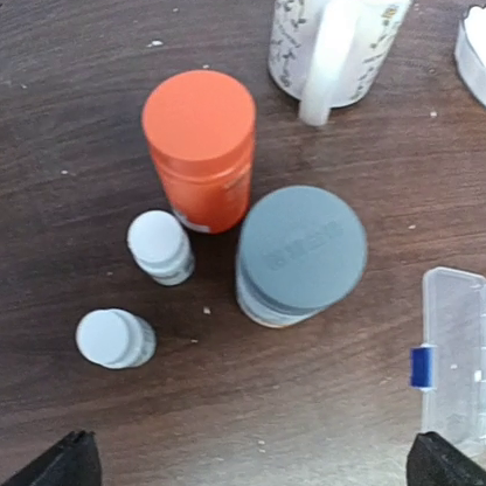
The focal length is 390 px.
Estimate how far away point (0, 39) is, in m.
0.311
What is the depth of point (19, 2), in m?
0.326
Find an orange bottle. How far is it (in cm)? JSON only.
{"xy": [200, 145], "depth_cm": 16.6}
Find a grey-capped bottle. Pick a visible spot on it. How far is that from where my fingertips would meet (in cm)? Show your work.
Where the fingertips would meet: at (255, 460), depth ≈ 9.3 cm
Grey-capped bottle: at (300, 254), depth ≈ 15.5 cm
Forward = object depth - fingertip depth = 15.5 - 9.3 = 6.2 cm
Right of the fingertips ≈ 1.9 cm
Down from the fingertips ≈ -5.4 cm
Total distance = √(forward² + right² + down²) = √(6.2² + 1.9² + (-5.4)²) = 8.4 cm
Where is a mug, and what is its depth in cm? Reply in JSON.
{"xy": [340, 22], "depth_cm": 18.8}
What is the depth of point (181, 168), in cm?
17.3
